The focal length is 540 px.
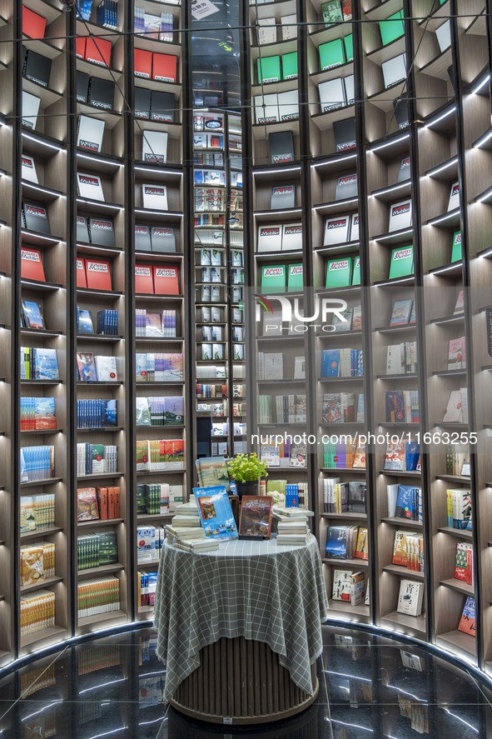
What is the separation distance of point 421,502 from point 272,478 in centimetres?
132

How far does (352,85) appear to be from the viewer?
440cm

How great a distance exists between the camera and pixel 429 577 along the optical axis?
3.86 meters

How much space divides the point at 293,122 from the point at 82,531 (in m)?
3.88

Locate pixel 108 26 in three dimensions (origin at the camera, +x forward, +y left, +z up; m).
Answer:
(3.57, 0.90, 2.26)

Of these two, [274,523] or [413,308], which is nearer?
[274,523]

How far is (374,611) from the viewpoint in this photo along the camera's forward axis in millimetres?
4203

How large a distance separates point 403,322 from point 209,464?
6.27 feet

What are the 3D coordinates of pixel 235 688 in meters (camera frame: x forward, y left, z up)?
(2.85, 0.06, -1.67)

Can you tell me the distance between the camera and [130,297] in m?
4.49

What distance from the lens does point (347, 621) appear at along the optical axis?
430 centimetres

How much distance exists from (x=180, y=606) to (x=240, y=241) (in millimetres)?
3946

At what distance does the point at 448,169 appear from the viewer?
3898 millimetres

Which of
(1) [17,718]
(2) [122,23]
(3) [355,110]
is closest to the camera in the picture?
(1) [17,718]

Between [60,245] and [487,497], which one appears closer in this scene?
[487,497]

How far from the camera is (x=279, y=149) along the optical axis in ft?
15.5

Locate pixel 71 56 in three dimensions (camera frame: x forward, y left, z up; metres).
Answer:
(4.15, 1.34, 2.39)

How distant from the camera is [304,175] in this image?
4.64 m

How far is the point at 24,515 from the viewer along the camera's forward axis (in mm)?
4043

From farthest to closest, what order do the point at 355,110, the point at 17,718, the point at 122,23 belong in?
the point at 355,110, the point at 122,23, the point at 17,718

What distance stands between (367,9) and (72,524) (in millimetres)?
4486

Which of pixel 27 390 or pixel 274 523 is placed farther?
pixel 27 390

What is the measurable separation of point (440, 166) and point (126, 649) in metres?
4.10
